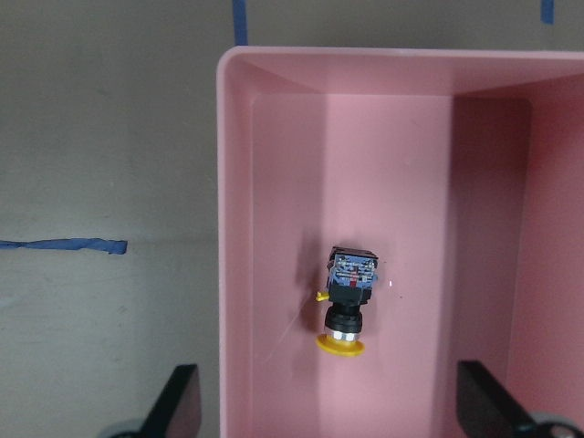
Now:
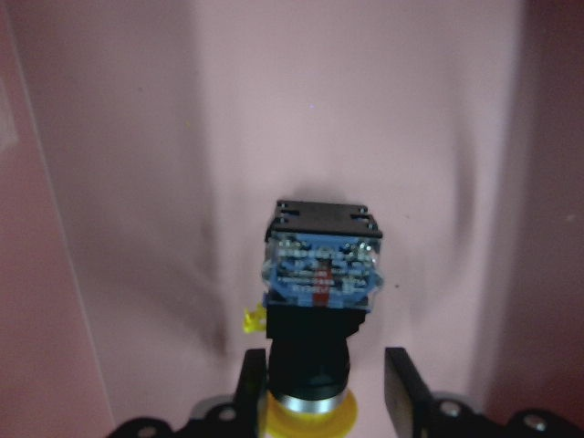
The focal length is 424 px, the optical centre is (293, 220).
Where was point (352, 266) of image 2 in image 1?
[366, 271]
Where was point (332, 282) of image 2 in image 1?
[358, 276]
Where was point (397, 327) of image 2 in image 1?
[383, 312]
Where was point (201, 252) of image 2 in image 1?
[296, 269]
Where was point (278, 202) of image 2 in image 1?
[333, 247]
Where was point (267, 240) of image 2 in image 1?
[333, 258]
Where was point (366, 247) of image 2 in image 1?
[372, 263]
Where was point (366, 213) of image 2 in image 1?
[371, 253]
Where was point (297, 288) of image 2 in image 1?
[343, 278]
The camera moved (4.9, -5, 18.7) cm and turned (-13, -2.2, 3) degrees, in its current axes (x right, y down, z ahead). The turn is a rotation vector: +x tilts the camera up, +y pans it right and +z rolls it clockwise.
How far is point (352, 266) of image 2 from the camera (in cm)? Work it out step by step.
Match in image 1: (366, 271)
Lens distortion: small
Corrected for the turn = (366, 271) rotated by (13, 2.2, -3) degrees = (383, 170)
Parallax in y = 170 − 266 = -96 px
Pixels from centre = 170 − 220 = -50 px
Depth = (focal length × move down − pixels from centre × move ahead) / parallax = (424 × (-5) − (-50) × 18.7) / (-96) = (-2120 − (-935)) / (-96) = -1185 / (-96) = 12.3 cm
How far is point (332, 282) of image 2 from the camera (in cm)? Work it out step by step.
Match in image 1: (358, 276)
Lens distortion: small
Corrected for the turn = (358, 276) rotated by (13, 2.2, -3) degrees = (375, 176)
Parallax in y = 176 − 282 = -106 px
Pixels from centre = 176 − 220 = -44 px
Depth = (focal length × move down − pixels from centre × move ahead) / parallax = (424 × (-5) − (-44) × 18.7) / (-106) = (-2120 − (-822.8)) / (-106) = -1297.2 / (-106) = 12.2 cm
